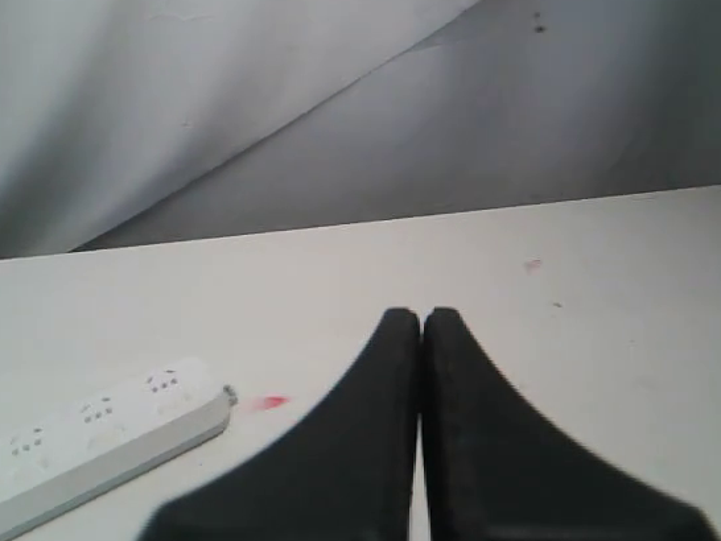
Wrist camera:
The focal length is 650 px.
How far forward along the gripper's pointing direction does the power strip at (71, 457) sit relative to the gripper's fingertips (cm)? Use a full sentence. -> The forward offset of the power strip at (71, 457) from the gripper's fingertips along the tool axis is 22.2 cm.
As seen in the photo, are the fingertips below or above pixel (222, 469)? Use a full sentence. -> The fingertips appear above pixel (222, 469) in the photo.
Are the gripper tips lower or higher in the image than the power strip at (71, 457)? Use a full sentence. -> The gripper tips are higher in the image.
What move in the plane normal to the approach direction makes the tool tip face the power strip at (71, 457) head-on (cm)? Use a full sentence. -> The alignment correction needed for the power strip at (71, 457) in the gripper's own frame is 20.6 cm to the left and 20.8 cm down.
